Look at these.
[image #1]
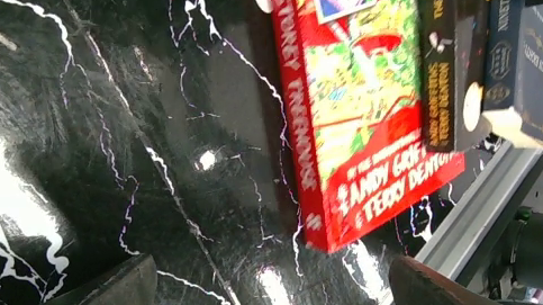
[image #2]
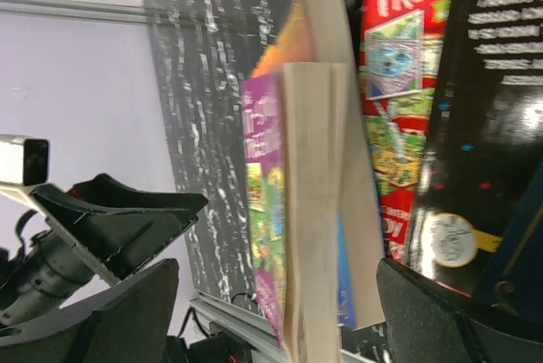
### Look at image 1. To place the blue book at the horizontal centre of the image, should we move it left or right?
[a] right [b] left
[b] left

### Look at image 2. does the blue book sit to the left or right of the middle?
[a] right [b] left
[a] right

